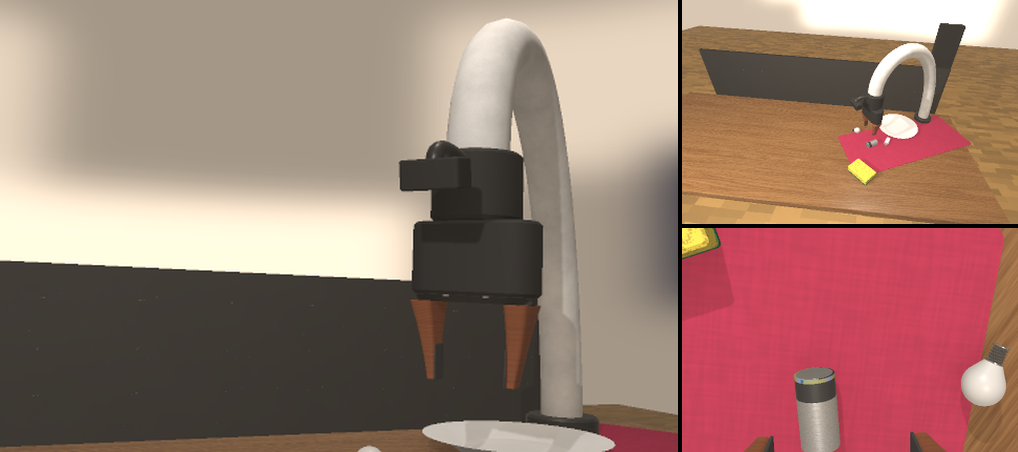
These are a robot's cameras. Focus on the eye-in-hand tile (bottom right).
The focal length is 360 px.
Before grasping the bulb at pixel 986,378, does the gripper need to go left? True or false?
False.
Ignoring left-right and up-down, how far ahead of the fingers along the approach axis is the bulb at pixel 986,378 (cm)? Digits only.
6.8
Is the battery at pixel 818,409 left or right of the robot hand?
left
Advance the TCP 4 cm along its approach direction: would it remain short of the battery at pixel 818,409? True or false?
True.
